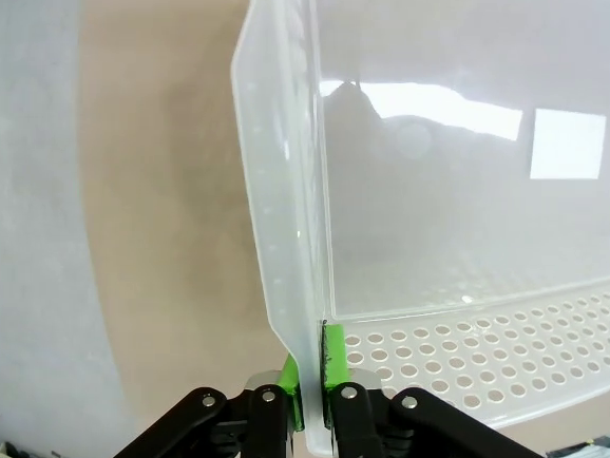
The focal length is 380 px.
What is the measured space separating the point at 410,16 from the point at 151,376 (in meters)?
0.249

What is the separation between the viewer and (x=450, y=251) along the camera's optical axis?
18.6 centimetres

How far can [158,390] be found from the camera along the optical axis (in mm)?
229

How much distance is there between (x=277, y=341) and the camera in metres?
0.209

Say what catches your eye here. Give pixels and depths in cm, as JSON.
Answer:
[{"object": "basket wall", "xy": [285, 189], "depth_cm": 9.3}]

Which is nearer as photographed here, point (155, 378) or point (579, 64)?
point (579, 64)

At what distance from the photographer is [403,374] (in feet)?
0.547

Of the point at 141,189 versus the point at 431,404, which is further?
the point at 141,189

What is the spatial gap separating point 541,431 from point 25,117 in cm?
45.5

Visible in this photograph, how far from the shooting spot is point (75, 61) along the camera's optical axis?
0.150 meters

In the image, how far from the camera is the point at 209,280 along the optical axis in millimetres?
191

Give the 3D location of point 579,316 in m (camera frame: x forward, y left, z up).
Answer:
(0.178, -0.160, -0.050)

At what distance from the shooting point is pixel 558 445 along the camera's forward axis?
0.283m

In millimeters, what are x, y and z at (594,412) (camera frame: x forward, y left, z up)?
(263, -283, -177)

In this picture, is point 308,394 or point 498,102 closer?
point 308,394

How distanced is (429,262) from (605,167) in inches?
4.69

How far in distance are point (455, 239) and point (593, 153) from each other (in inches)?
3.73

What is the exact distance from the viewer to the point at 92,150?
0.528ft
